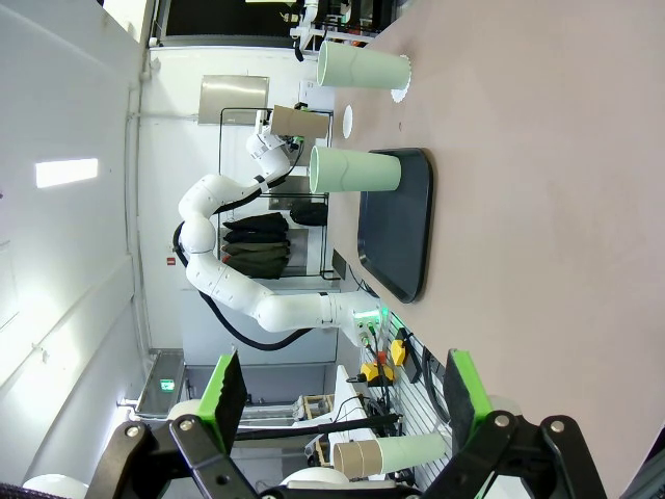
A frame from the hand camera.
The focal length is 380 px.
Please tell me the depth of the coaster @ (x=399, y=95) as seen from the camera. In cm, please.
Roughly 66.8 cm.
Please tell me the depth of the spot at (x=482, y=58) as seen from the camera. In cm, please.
Roughly 40.4 cm.
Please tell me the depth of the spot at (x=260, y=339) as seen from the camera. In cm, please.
Roughly 453.7 cm.
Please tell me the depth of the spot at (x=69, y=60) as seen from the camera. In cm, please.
Roughly 193.9 cm.
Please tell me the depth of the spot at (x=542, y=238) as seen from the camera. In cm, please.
Roughly 33.4 cm.
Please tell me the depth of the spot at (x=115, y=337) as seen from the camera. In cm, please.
Roughly 342.5 cm.
